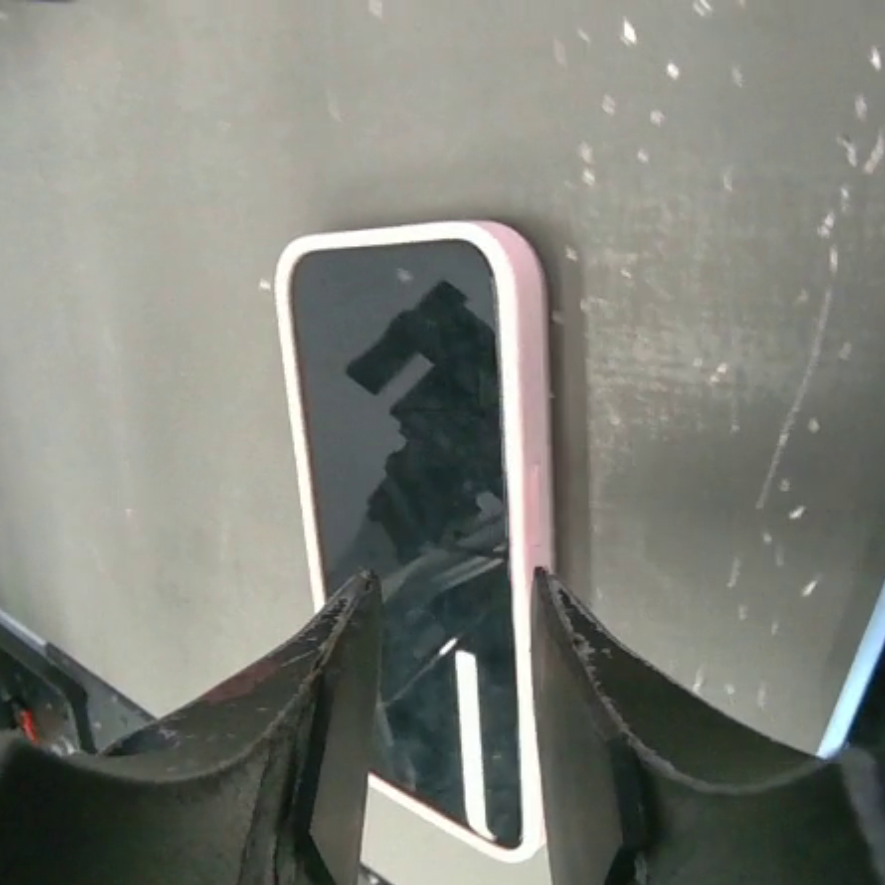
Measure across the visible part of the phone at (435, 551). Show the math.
True size ≈ 15.2 cm
Edge pixels: (404, 228), (464, 843)
Apparent size = √((464 - 404)² + (843 - 228)²) = 618 px
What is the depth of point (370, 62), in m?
0.172
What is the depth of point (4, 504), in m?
0.413
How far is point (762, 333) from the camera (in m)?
0.131
